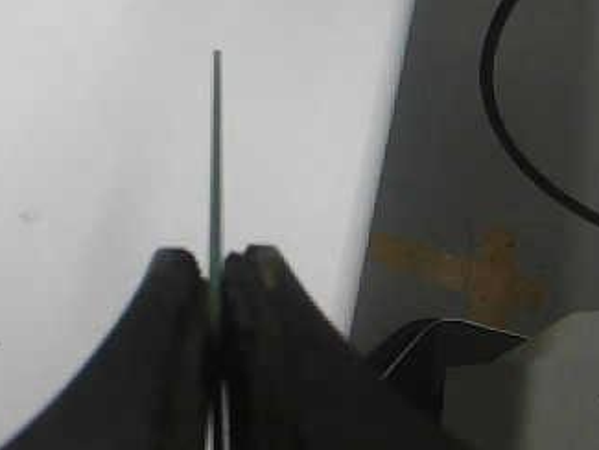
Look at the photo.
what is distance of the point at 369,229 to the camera 32.1cm.
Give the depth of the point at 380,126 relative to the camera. 33.5cm.
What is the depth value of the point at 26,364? 28.5cm.
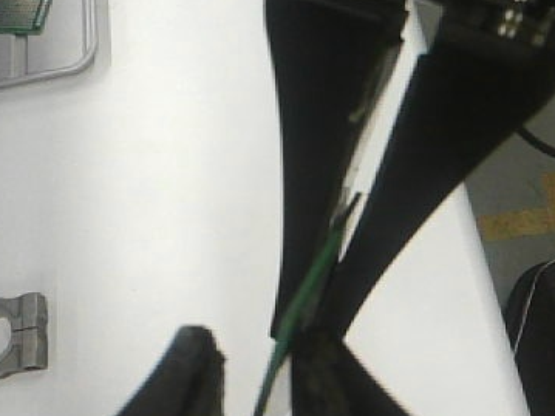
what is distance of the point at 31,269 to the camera 39.6cm.
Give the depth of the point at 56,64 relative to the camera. 44.6cm.
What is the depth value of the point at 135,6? 45.8cm.
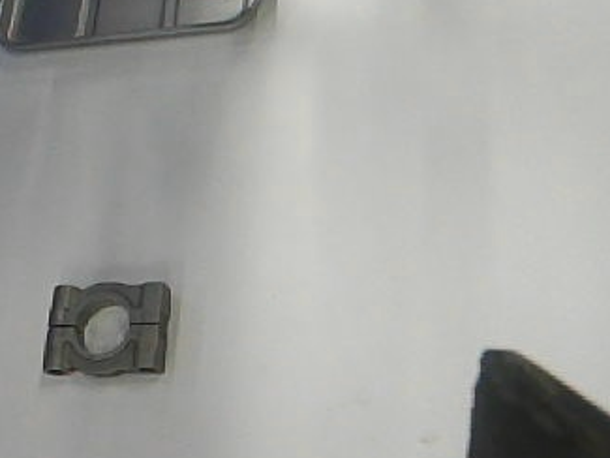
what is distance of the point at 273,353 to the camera 38.0cm.
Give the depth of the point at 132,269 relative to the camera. 40.6cm.
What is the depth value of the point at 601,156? 39.2cm.
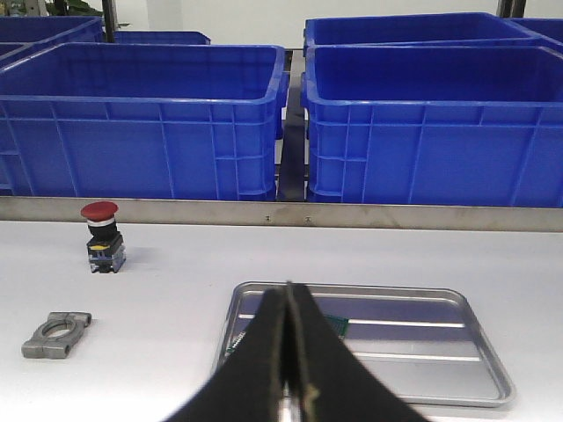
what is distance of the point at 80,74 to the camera 79.5cm.
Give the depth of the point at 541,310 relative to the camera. 42.7cm.
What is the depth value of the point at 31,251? 53.9cm.
